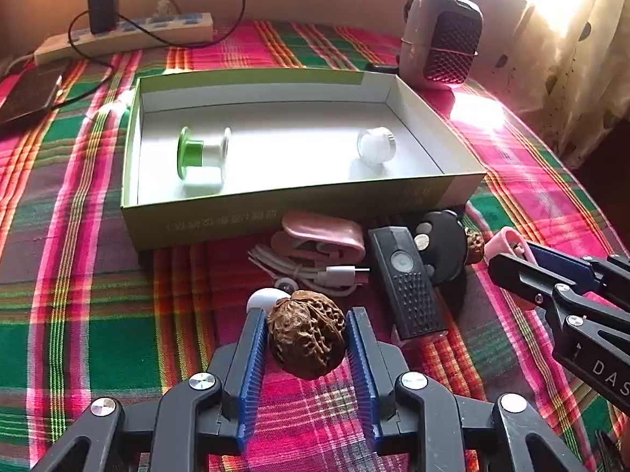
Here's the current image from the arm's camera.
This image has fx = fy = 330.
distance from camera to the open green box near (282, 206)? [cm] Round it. 18 cm
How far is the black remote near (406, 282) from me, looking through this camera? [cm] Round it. 16 cm
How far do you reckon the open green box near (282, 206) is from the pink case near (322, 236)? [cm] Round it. 3 cm
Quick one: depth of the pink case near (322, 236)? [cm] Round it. 17 cm
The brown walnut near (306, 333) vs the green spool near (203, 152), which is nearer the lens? the brown walnut
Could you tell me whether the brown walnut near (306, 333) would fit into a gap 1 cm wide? no
